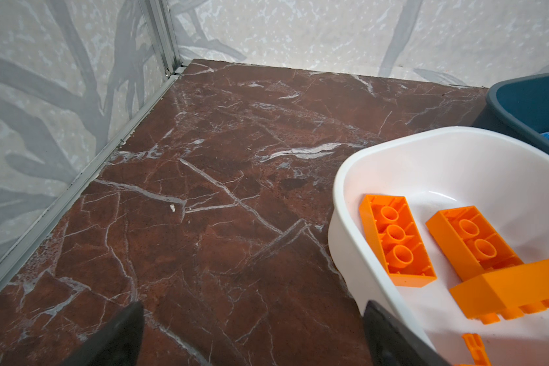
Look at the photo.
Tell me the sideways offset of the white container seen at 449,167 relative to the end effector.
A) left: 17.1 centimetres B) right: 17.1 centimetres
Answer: B
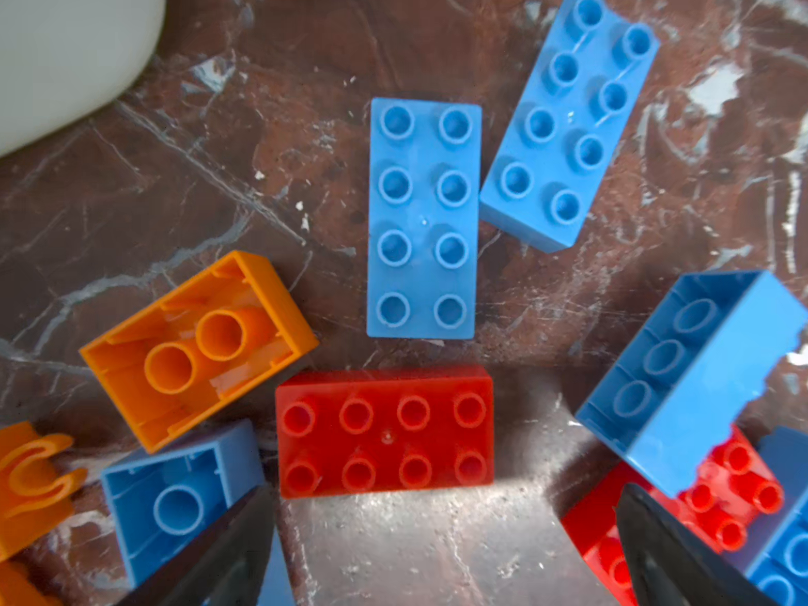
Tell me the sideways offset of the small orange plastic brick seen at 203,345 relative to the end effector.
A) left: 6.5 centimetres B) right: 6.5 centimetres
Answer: A
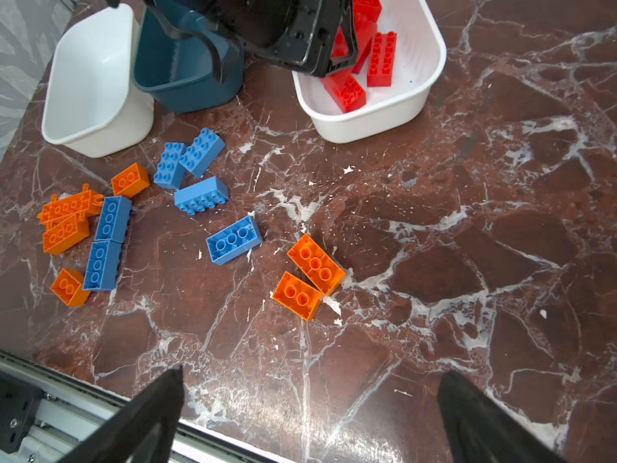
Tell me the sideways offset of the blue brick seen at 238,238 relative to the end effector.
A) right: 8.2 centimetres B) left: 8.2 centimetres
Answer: B
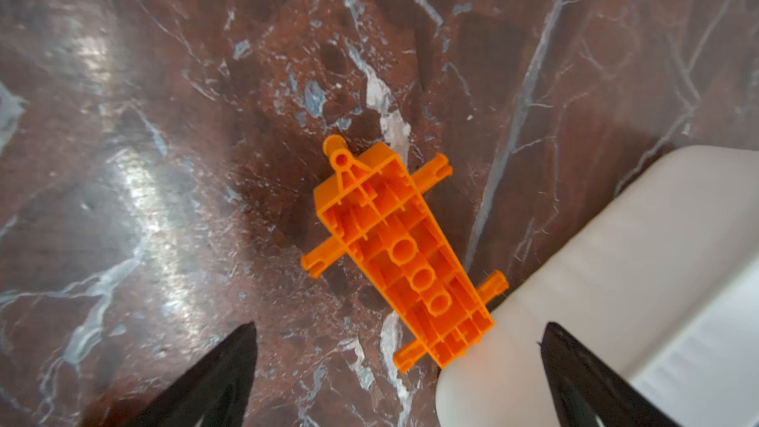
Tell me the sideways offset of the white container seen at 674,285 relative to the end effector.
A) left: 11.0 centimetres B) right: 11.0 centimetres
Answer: B
